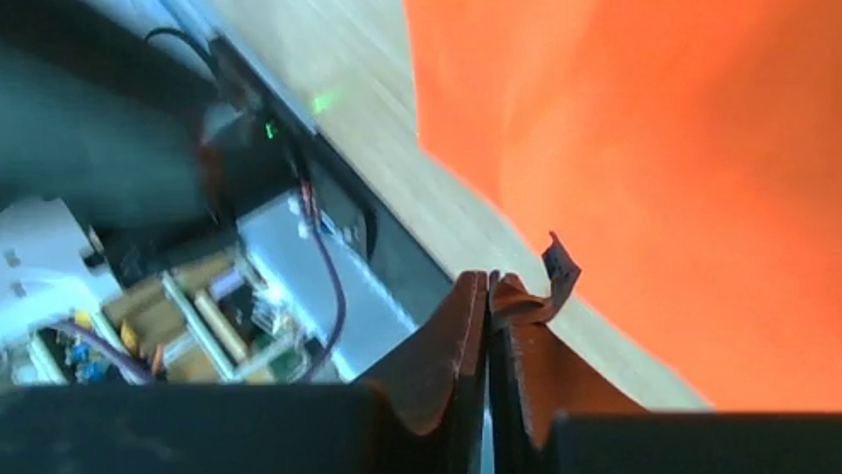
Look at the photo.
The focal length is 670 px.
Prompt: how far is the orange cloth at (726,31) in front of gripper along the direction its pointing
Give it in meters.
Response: 0.03 m

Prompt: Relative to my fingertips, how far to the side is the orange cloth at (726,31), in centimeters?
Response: 5 cm right

